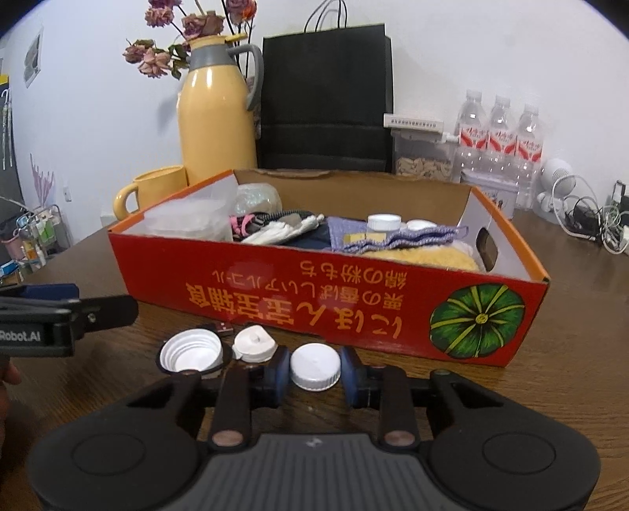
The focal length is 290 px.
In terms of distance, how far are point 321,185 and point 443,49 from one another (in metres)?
0.427

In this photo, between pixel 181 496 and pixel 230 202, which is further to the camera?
pixel 230 202

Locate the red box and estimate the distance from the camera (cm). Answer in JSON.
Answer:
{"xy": [275, 299], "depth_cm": 18.2}

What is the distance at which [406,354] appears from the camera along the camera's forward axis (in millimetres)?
179

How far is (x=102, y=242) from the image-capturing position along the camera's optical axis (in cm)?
37.7

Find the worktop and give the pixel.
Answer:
[570, 334]

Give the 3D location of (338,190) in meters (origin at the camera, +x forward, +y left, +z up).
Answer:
(0.358, -0.029, 0.118)

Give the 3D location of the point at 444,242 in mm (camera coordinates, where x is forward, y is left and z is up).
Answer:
(195, -93, 29)

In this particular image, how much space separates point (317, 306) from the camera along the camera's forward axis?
176 millimetres

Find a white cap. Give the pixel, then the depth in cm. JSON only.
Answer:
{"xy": [315, 366], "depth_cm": 12.9}

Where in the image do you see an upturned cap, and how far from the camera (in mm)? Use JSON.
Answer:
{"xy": [192, 350], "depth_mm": 169}

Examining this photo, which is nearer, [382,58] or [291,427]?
[291,427]

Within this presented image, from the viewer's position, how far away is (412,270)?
144mm

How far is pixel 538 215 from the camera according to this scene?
45.5cm

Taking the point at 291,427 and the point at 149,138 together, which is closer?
the point at 291,427

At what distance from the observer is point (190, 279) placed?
0.641 ft

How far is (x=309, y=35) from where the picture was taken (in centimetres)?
39.9

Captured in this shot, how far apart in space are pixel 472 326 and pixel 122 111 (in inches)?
45.38

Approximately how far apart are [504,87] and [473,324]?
22.22 inches

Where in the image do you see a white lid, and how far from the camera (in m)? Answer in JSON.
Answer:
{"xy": [254, 343], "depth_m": 0.183}

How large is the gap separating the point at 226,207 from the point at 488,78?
1.905 feet

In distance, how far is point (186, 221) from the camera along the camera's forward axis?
187mm
